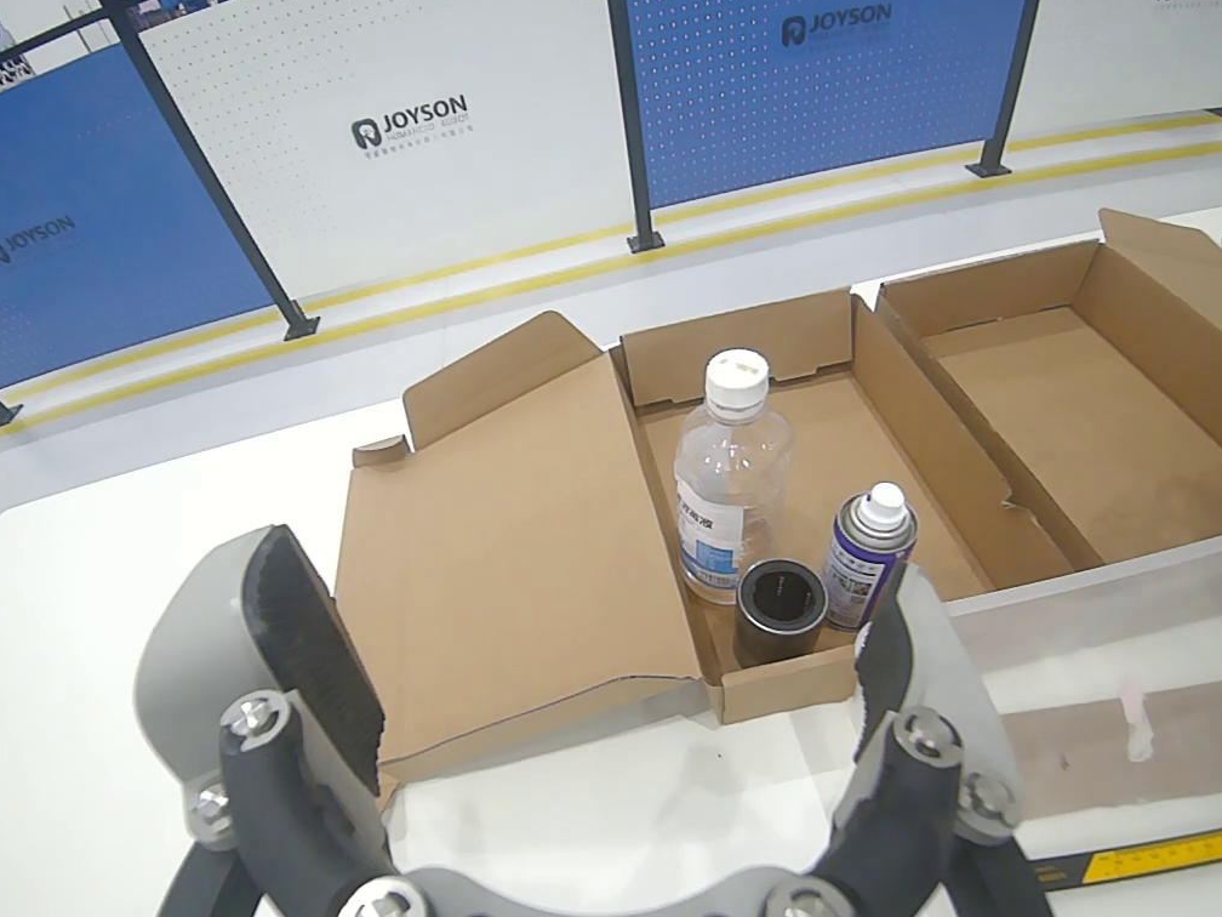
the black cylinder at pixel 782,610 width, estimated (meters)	0.048
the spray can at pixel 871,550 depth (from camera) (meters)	0.312
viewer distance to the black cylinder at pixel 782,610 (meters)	0.344
